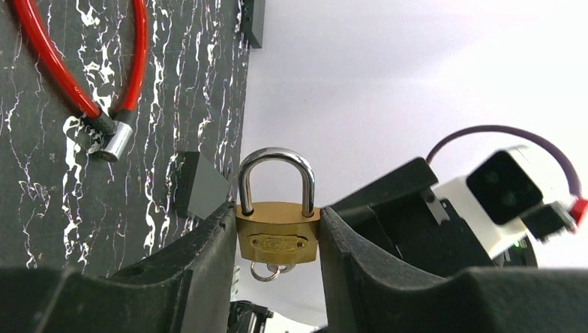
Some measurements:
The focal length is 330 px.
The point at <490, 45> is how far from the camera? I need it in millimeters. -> 808 mm.
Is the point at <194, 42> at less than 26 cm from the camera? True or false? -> False.
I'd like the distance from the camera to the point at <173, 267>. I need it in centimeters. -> 7.6 cm.
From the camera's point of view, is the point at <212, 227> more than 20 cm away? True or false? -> False.
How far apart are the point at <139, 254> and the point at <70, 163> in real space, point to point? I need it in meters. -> 0.170 m.
